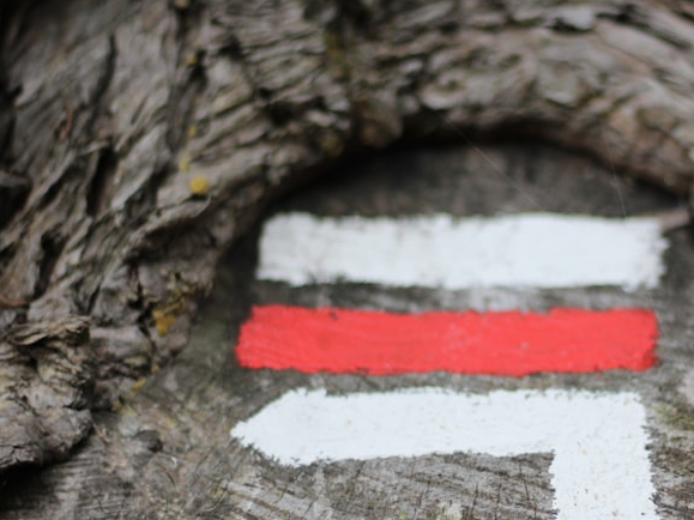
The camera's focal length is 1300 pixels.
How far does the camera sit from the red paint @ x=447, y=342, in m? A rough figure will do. Its depth is about 0.33 m.
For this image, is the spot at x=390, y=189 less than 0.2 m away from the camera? no
